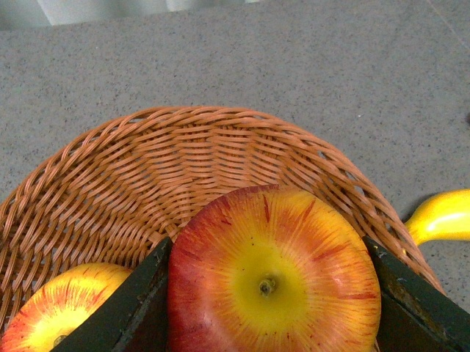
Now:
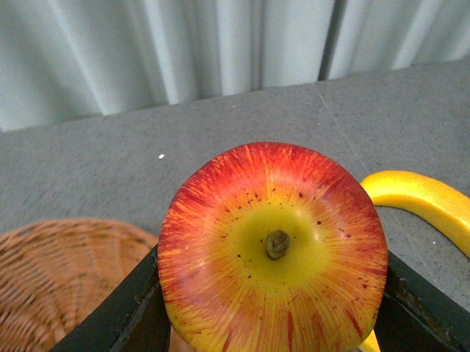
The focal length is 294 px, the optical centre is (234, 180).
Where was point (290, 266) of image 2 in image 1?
moved
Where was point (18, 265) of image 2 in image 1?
[127, 161]
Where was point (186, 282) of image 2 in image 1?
moved
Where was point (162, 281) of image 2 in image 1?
on the gripper
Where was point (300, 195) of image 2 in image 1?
moved
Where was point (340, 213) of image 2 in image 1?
moved
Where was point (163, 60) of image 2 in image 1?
out of view
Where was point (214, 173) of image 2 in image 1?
moved
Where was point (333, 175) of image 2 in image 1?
moved
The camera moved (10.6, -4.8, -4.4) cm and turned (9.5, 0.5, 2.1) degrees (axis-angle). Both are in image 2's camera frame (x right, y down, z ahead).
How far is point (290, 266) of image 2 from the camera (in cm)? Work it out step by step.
Same point in image 1: it moved, so can't triangulate
Estimated depth ≈ 7.3 cm
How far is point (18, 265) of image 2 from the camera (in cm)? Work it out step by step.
Same point in image 1: (127, 161)
Lens distortion: small
Without the rotation = (127, 161) rotated by (-9.5, -0.5, -2.1) degrees = (124, 214)
Shift in x = 124 - 18 = 106 px
Pixels from centre = 124 - 234 = -110 px
Depth = (focal length · move right - pixels from centre · move ahead) / shift = (294 · 10.6 - (-110) · (-4.4)) / 106 = (3116.4 - 484) / 106 = 2632.4 / 106 = 24.8 cm
